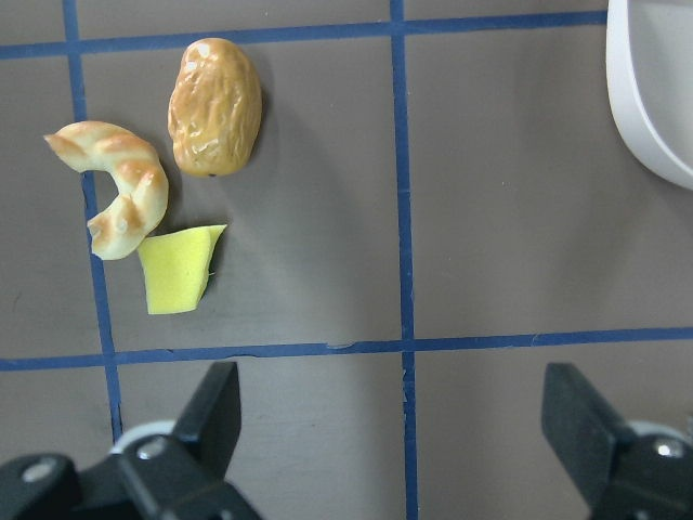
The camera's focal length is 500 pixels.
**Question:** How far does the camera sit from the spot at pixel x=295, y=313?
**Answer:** 38.6 centimeters

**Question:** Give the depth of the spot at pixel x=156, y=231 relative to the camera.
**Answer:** 37.2 centimeters

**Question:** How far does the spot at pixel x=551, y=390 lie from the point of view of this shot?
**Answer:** 13.2 centimeters

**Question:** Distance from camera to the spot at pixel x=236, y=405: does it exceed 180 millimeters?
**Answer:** no

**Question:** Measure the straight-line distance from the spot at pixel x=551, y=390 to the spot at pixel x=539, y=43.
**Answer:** 30.6 centimeters

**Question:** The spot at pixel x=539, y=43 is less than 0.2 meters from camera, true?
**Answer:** no

